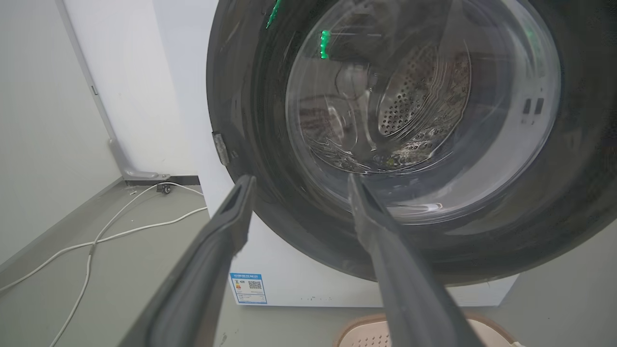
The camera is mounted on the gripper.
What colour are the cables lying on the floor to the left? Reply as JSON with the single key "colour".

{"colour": "white"}

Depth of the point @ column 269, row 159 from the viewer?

The point @ column 269, row 159 appears at a camera distance of 34.5 centimetres.

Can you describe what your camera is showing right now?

My two gripper fingers are in front of a white front-loading washing machine with a dark-rimmed round door, standing on a grey floor with white cables to the left.

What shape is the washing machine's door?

It is round.

